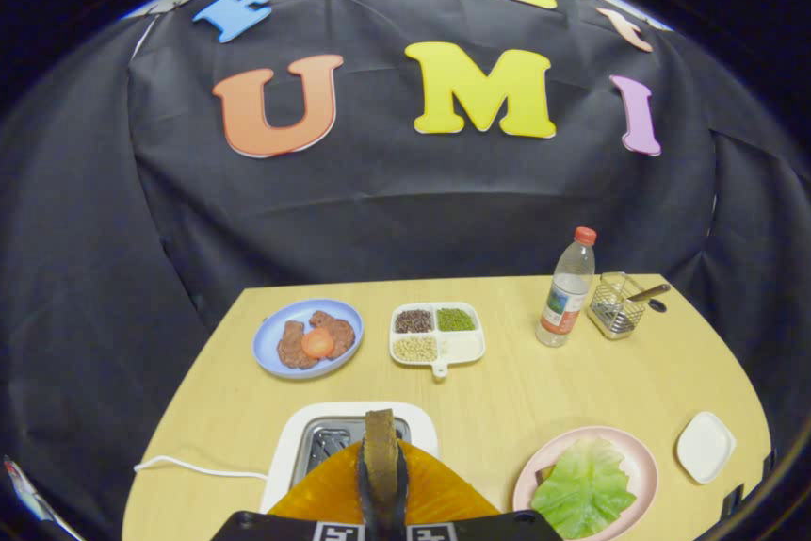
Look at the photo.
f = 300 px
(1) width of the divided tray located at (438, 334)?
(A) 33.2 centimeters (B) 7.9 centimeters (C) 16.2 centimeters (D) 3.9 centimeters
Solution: (C)
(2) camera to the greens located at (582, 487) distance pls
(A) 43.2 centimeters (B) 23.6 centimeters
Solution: (B)
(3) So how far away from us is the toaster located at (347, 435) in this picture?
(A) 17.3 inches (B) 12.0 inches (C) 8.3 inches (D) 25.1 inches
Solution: (C)
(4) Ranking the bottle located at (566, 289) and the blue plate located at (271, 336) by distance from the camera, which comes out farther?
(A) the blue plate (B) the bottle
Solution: (A)
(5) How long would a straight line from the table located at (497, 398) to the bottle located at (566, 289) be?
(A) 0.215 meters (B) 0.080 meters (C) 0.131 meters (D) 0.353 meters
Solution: (A)
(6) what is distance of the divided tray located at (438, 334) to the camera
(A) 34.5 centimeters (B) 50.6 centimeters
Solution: (B)
